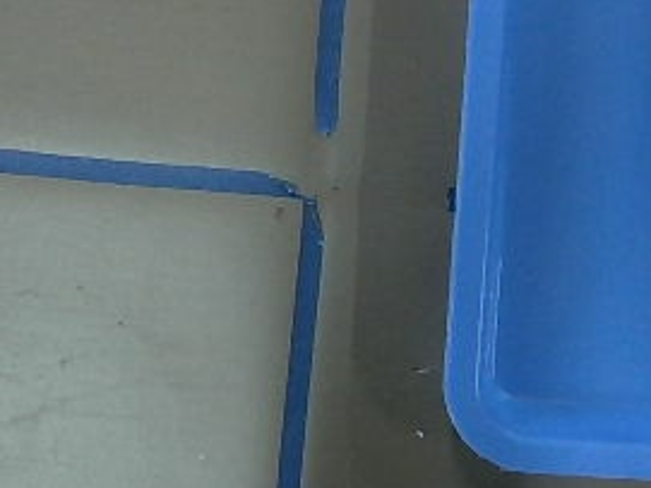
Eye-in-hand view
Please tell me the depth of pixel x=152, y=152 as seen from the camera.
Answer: 47.2 cm or so.
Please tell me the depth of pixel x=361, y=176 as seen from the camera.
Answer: 47.5 cm or so.
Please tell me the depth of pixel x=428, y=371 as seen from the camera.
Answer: 48.3 cm or so.
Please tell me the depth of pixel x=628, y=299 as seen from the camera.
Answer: 48.0 cm or so.
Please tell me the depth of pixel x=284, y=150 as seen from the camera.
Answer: 47.3 cm or so.
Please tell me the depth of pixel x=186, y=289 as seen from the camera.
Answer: 47.7 cm or so.
